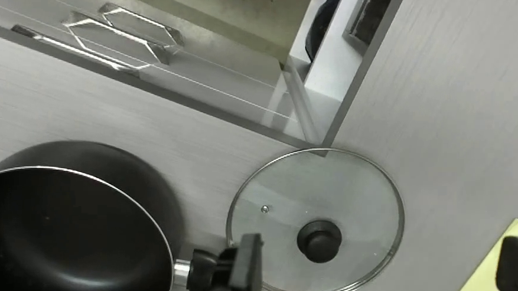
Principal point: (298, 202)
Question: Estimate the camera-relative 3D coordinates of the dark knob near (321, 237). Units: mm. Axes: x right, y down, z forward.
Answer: (30, 47, 571)

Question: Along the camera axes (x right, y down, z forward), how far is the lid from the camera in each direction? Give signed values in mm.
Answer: (31, 3, 594)

